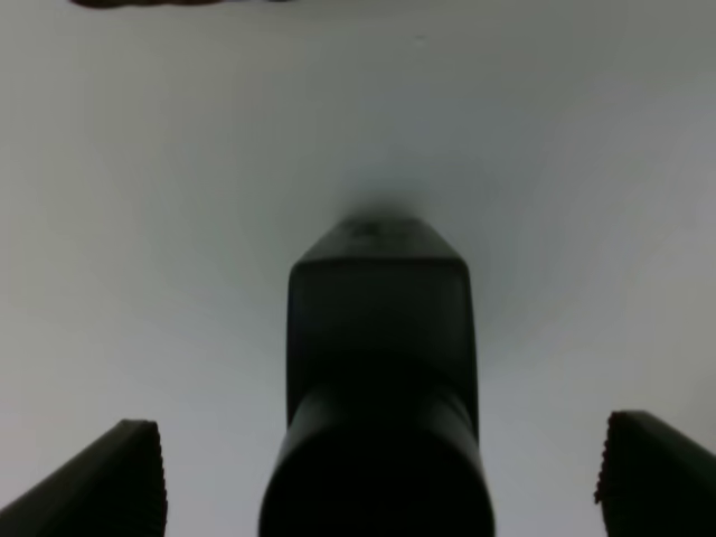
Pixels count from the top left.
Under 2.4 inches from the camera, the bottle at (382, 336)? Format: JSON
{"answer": false}
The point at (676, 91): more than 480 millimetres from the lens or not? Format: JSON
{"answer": false}
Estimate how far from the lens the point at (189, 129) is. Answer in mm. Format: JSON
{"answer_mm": 229}
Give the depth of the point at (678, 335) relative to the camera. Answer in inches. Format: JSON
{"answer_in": 9.2}
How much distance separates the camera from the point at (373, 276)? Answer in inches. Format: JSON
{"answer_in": 5.4}
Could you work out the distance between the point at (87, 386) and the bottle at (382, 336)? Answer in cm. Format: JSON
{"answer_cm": 15.0}
